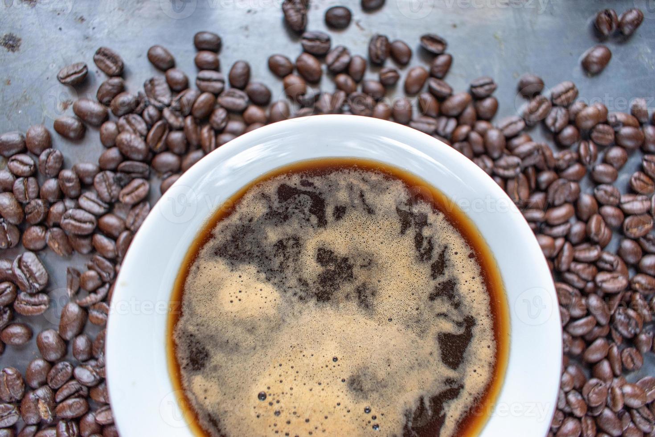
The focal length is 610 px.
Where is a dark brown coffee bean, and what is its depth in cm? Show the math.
Position in the image: (29, 272)
Endpoints: (20, 254), (38, 291)
Size in the image = √((38 - 20)² + (291 - 254)²) = 41 px
Actual size ≈ 1.3 cm
Depth = focal length · actual size / size in the image = 610 · 1.3 / 41 = 19.3 cm
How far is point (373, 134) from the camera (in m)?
0.16
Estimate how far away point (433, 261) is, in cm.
16.9
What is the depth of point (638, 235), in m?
0.20
